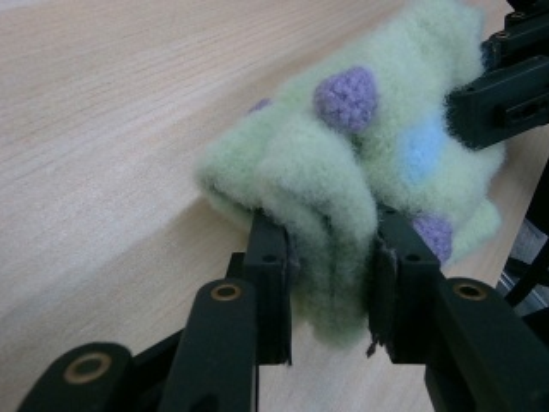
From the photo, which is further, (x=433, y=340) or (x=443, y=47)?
(x=443, y=47)

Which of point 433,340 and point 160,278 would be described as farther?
point 160,278

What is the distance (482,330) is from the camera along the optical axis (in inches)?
2.16

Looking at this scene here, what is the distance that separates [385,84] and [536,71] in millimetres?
65

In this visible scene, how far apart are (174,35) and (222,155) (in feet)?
0.228

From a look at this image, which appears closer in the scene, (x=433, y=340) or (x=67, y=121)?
(x=433, y=340)

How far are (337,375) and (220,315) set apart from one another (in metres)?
0.070

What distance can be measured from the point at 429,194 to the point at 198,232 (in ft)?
0.220

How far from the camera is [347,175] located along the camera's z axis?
0.081m

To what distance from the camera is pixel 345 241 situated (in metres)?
0.084

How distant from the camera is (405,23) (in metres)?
0.096

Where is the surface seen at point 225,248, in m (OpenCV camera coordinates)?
(-0.015, 0.013, 0.115)

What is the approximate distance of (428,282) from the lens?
69mm

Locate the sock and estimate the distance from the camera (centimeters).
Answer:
(343, 172), 8.1 centimeters

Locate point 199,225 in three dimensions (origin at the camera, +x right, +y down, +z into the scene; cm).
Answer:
(-2.3, 0.6, 11.6)

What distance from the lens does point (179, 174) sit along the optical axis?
0.392ft

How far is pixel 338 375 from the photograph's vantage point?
116mm

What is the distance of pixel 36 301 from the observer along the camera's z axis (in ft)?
0.302
